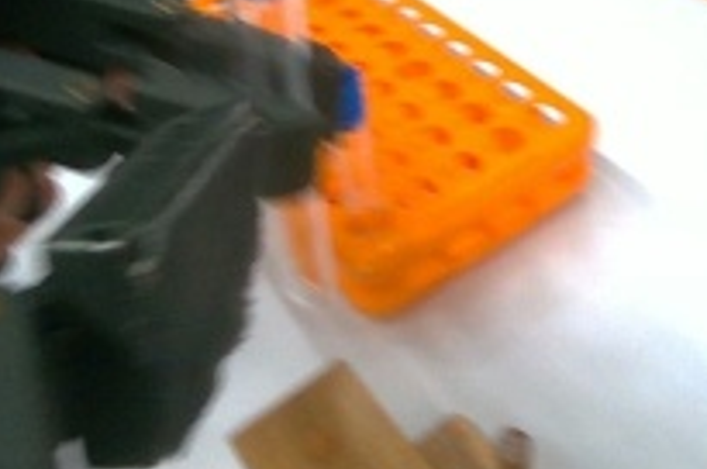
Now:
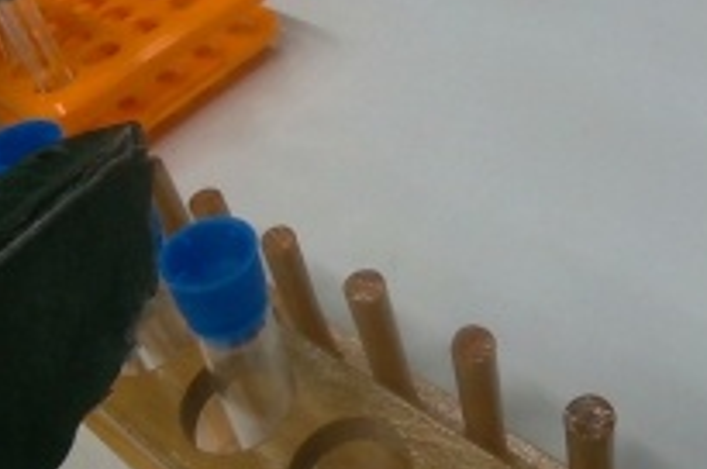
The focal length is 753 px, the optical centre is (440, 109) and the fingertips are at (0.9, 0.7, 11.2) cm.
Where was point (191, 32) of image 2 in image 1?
[516, 181]
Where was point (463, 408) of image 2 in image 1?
out of view
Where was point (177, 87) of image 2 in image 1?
[484, 236]
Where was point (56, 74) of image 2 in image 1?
[372, 207]
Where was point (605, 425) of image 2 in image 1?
out of view
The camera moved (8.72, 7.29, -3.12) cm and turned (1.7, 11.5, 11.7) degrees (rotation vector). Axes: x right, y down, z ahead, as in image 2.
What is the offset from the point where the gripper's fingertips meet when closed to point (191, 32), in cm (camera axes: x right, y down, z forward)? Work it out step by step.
Match in image 1: (516, 181)
Lens distortion: small
Corrected for the turn = (516, 181) rotated by (-1.7, -11.5, -11.7) degrees = (381, 202)
Shift in x = 381 − 191 = 190 px
Pixels from centre = 381 − 440 = -59 px
Depth = (focal length × move right − pixels from centre × move ahead) / shift = (753 × 8.72 − (-59) × (-3.12)) / 190 = (6566.16 − 184.08) / 190 = 6382.08 / 190 = 33.6 cm
Right of the camera = (x − centre x) × depth / focal length = (191 − 440) × 33.6 / 753 = -11.1 cm
Down from the camera = (y − centre y) × depth / focal length = (32 − 109) × 33.6 / 753 = -3.4 cm
Offset = (right, down, depth) − fingertips = (-11.1, -3.4, 33.6) − (0.9, 0.7, 11.2) = (-12.0, -4.1, 22.4) cm
Between the fingers? no
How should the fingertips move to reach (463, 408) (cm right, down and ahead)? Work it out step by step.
Match in image 1: out of view, so can't triangulate
Estimated depth ≈ 17.3 cm
Right of the camera = (x − centre x) × depth / focal length = (463 − 440) × 17.3 / 753 = 0.5 cm
Down from the camera = (y − centre y) × depth / focal length = (408 − 109) × 17.3 / 753 = 6.9 cm
Offset = (right, down, depth) − fingertips = (0.5, 6.9, 17.3) − (0.9, 0.7, 11.2) = (-0.4, 6.2, 6.1) cm
Between the fingers? no
